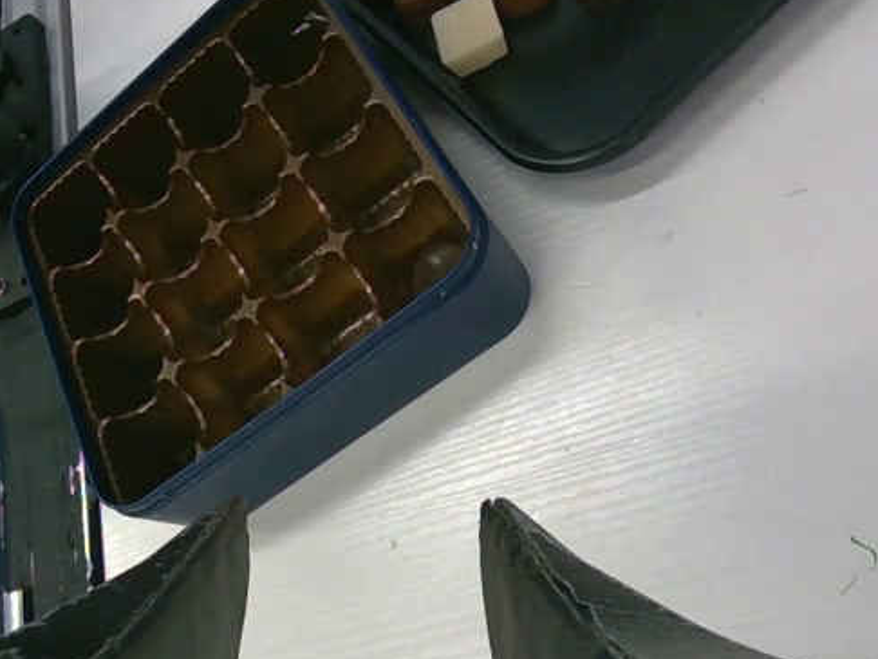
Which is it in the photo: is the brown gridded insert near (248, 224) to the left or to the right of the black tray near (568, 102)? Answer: left
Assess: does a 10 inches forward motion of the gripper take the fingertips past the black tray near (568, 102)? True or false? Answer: true
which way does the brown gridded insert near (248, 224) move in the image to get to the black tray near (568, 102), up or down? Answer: up
